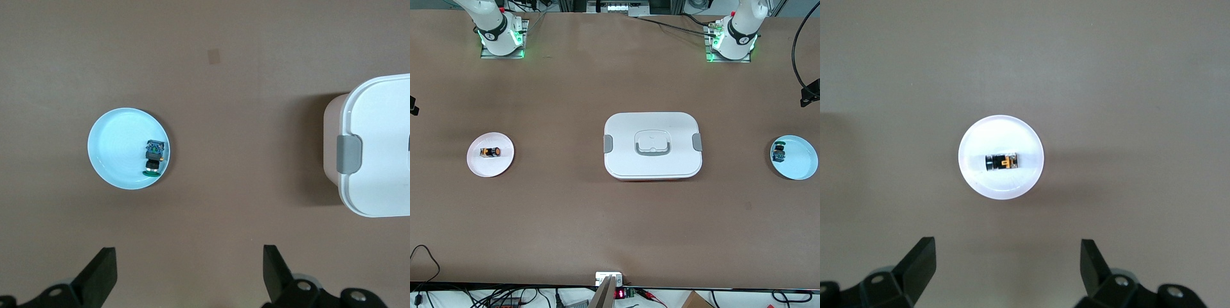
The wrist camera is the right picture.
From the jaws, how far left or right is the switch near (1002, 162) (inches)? Should be 1.4 in to the left.
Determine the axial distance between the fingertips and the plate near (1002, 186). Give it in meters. Around 0.392 m to go.
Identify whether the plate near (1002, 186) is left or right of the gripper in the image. Confirmed: left.
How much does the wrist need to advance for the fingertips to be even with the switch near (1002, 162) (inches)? Looks like 14.1 in.
